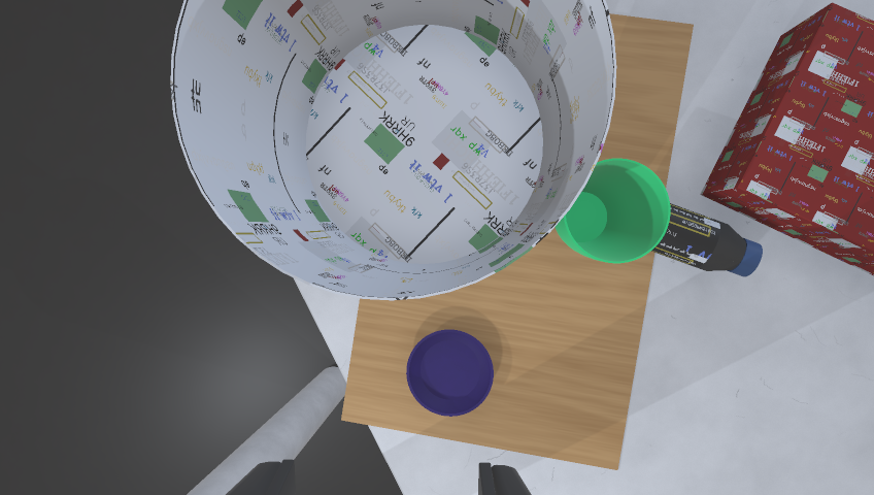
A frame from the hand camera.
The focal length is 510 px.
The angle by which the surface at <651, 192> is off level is 88 deg.
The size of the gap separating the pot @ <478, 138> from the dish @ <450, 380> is 57 millimeters.
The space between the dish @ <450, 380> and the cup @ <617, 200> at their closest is 114 millimeters.
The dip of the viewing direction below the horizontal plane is 86 deg.
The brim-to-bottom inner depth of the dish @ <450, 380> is 10 millimeters.
